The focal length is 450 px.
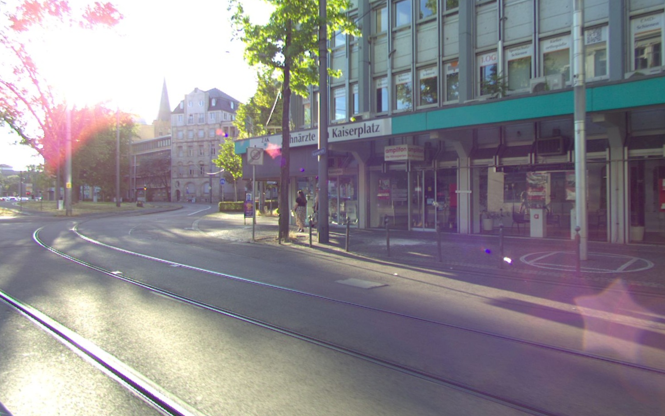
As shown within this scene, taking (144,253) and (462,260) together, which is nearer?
(462,260)

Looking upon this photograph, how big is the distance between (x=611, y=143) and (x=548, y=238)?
332 centimetres

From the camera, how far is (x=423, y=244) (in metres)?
15.7

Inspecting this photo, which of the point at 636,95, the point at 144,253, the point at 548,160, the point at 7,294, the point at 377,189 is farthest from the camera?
the point at 377,189

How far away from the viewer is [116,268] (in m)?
11.3

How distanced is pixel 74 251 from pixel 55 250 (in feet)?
2.78

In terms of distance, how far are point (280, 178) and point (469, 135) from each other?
881 centimetres

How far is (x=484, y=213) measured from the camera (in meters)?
15.5

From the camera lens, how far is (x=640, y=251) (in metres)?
12.3

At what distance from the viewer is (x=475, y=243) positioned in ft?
50.8

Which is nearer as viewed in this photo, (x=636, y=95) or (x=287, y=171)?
(x=636, y=95)

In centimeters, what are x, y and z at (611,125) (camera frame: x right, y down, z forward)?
(699, -200, 1088)

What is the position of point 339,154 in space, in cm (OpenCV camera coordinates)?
(30, -201, 1743)

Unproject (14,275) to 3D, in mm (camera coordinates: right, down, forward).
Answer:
(-6715, 1389, 9889)

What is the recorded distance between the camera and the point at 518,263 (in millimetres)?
10968

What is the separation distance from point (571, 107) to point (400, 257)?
583 cm

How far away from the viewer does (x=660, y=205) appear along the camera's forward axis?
13.9 metres

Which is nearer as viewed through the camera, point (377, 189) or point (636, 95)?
point (636, 95)

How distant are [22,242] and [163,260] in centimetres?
1100

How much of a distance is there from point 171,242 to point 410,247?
10.4 m

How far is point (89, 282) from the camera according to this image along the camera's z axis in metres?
9.27

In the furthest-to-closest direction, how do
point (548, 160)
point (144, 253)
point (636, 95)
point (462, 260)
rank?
point (144, 253) > point (548, 160) > point (462, 260) > point (636, 95)

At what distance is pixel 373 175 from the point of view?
1830 cm
